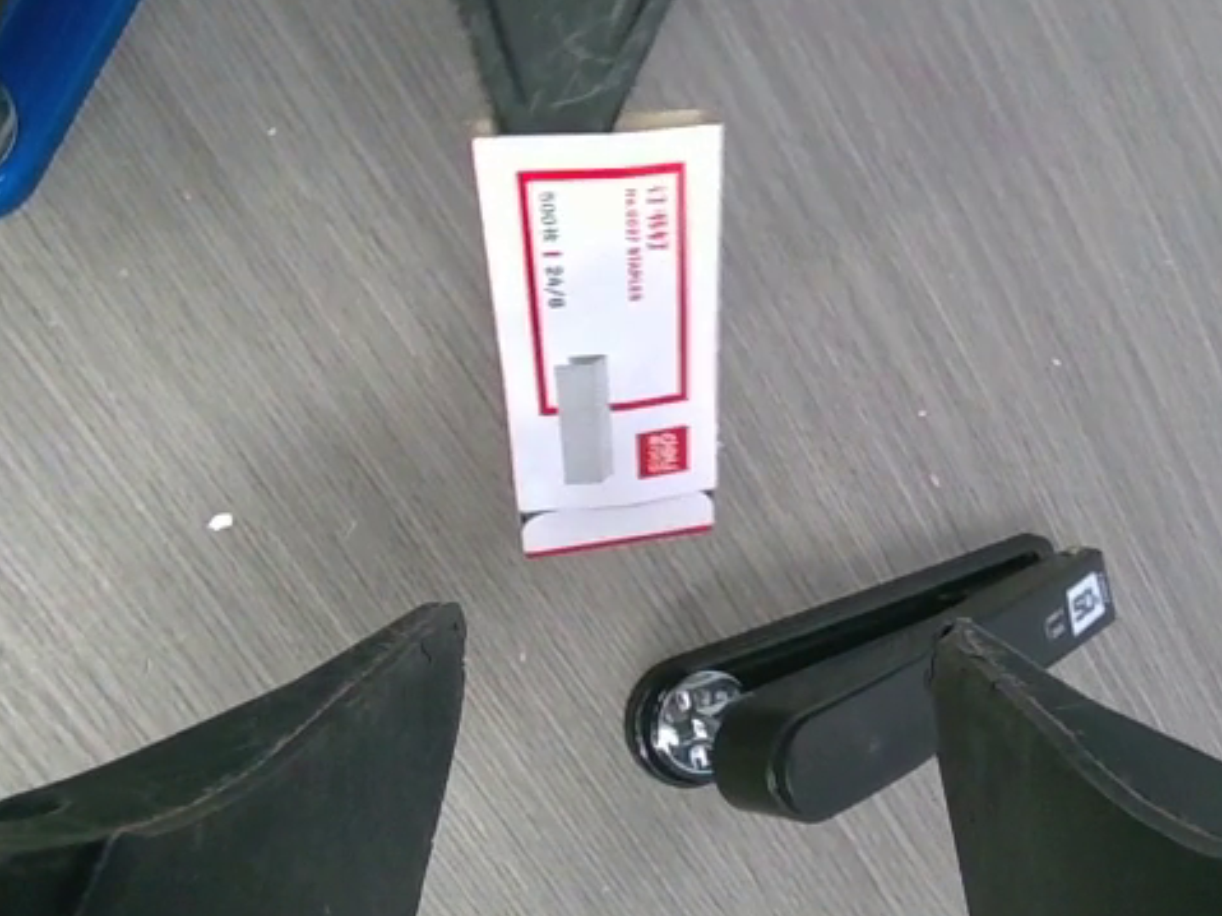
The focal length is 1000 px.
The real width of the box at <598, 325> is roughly 3.7 centimetres.
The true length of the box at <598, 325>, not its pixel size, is 6.9 centimetres.
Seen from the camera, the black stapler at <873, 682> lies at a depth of 23.7 centimetres.
